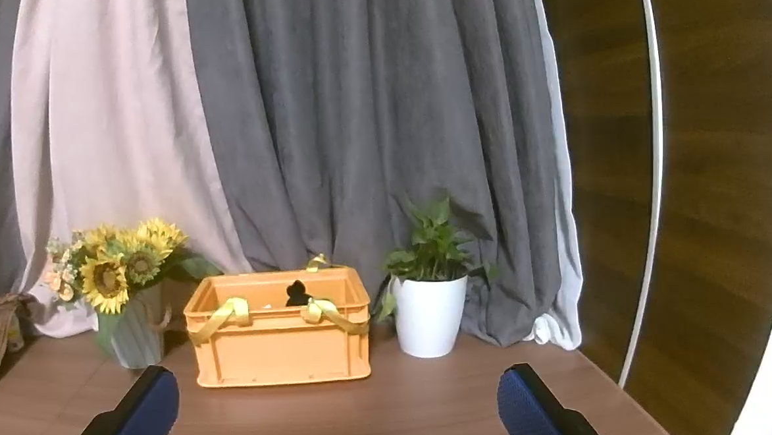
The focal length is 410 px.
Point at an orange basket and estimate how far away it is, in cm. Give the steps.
Pixel: (245, 333)
Opposite edges: (189, 333), (368, 317)
Apparent span = sqrt((368 - 189)^2 + (333 - 317)^2) = 180 px
Actual span ≈ 28.0 cm
Distance = focal length * actual span / apparent span = 410 * 28.0 / 180 = 63.8 cm
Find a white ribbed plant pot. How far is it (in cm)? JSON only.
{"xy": [428, 306], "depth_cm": 66.8}
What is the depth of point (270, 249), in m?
0.816
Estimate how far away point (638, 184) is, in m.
0.483
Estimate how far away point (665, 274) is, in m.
0.438
